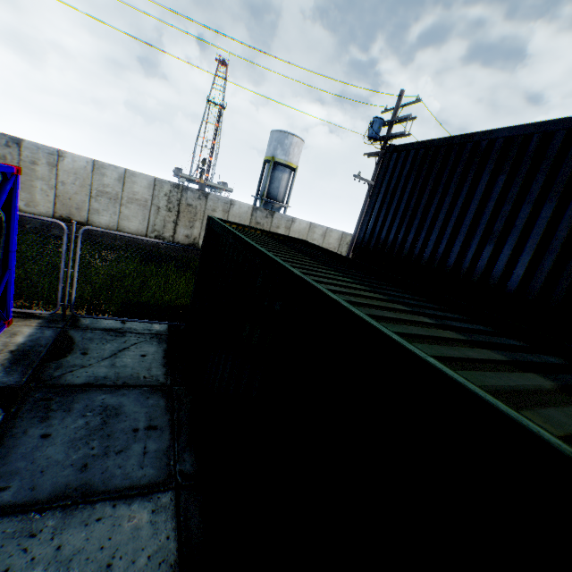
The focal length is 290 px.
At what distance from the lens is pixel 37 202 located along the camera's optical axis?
476 inches

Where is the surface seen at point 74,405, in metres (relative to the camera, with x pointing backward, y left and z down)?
(-4.22, 3.12, 1.76)

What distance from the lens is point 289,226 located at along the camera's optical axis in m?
16.7

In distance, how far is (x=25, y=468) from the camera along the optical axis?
3.21 m

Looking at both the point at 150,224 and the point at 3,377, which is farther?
the point at 150,224

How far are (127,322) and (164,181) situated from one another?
9003mm

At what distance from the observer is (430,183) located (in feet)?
21.0

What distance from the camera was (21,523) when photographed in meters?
2.74

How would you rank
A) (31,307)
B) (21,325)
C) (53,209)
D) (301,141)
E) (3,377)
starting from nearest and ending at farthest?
(3,377) < (21,325) < (31,307) < (53,209) < (301,141)

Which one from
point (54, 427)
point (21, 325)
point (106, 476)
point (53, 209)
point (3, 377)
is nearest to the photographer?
point (106, 476)

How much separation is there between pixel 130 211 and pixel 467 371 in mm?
15038

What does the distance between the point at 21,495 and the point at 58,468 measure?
14.6 inches

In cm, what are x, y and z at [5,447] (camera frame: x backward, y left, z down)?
(-338, 331, 190)

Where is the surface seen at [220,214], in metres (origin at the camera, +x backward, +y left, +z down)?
(-15.02, 3.45, -3.78)

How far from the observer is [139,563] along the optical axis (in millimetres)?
2693

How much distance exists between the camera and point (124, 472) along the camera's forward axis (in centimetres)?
347

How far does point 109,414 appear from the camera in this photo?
4234 millimetres

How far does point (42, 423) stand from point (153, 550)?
2.30m

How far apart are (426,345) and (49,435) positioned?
460 cm

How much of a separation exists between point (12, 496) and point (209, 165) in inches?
3196

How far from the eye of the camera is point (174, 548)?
9.45ft

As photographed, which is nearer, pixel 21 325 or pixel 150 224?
pixel 21 325

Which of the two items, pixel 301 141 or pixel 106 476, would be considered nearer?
pixel 106 476
